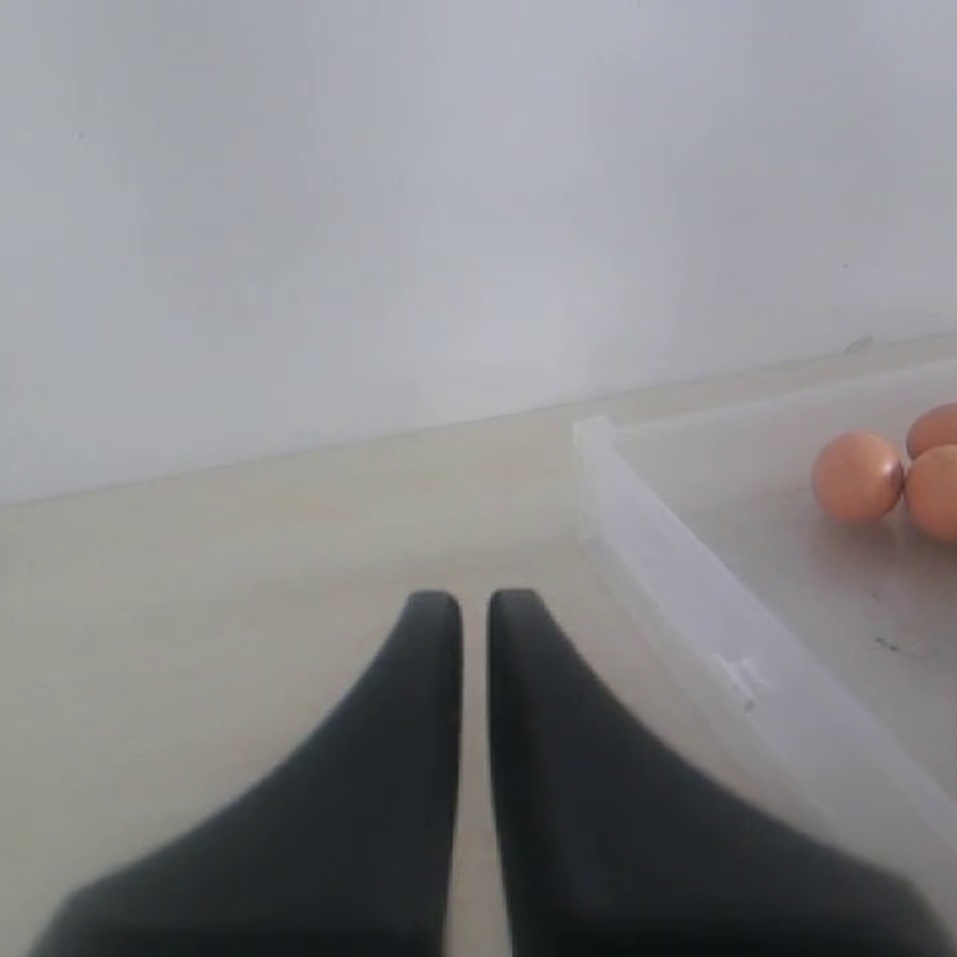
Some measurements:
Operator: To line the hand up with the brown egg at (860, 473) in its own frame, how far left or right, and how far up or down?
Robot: right 18.6 cm, down 11.5 cm
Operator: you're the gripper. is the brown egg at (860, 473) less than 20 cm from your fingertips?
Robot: no
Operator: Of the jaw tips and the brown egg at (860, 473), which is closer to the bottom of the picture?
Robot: the jaw tips
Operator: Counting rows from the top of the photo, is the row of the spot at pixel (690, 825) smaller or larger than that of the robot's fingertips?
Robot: larger
